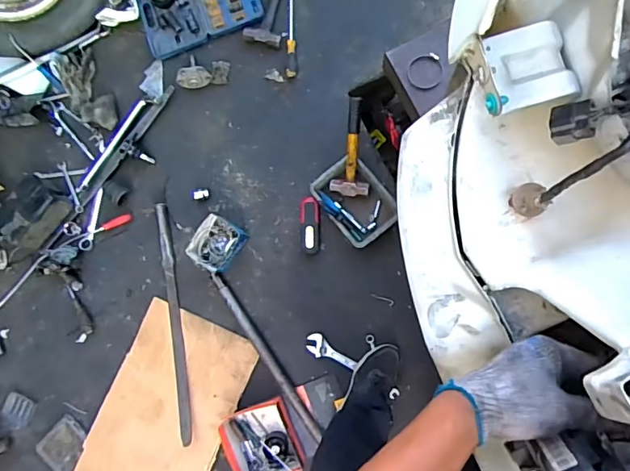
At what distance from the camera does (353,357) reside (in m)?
1.44

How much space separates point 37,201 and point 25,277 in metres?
0.29

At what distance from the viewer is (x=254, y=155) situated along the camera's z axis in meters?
1.51

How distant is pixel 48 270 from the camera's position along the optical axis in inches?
58.20

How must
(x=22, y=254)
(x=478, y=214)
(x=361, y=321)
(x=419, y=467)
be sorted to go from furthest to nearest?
(x=22, y=254) > (x=361, y=321) > (x=478, y=214) > (x=419, y=467)

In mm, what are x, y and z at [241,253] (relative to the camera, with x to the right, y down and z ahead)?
(-230, 56, 1482)

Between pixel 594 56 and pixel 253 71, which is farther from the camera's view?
pixel 253 71

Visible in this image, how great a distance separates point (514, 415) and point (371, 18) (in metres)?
1.38

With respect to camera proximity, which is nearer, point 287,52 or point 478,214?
point 478,214

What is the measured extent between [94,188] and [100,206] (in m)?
0.06

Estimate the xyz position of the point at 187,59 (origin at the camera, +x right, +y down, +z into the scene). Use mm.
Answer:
(-414, -575, 1554)

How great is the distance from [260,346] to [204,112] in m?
0.76

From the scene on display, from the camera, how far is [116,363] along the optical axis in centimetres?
157.5

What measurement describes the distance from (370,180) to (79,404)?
3.915ft

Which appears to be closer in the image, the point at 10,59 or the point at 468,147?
the point at 468,147

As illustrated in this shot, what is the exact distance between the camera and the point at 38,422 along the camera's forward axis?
62.79 inches

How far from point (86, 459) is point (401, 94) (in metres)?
1.48

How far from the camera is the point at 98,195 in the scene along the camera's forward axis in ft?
5.08

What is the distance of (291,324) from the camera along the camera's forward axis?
147.2 cm

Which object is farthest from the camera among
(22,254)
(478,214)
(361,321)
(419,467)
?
(22,254)

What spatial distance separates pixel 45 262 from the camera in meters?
1.48

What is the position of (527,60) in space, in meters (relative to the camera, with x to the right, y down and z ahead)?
(0.183, -0.152, 0.412)

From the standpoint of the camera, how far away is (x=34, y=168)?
61.07 inches
